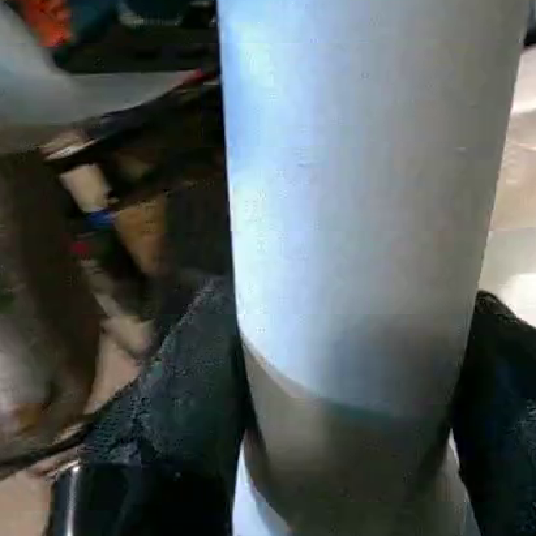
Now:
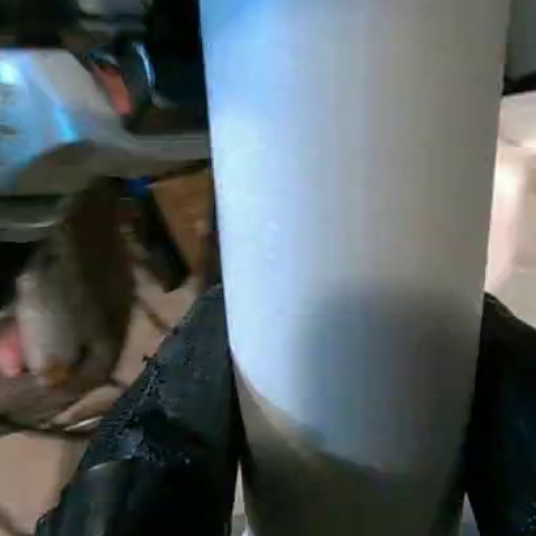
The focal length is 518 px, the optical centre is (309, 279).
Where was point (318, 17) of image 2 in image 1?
out of view
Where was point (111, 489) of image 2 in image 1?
on the gripper
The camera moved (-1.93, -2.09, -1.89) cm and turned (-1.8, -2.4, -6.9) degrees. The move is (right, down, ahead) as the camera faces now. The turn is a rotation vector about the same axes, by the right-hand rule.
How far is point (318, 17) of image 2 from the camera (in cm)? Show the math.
In image 1: out of view, so can't triangulate
Depth by eye ≈ 5.4 cm
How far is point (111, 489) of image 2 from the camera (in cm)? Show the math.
In image 1: it moves with the camera, so can't triangulate
Depth by eye ≈ 5.8 cm
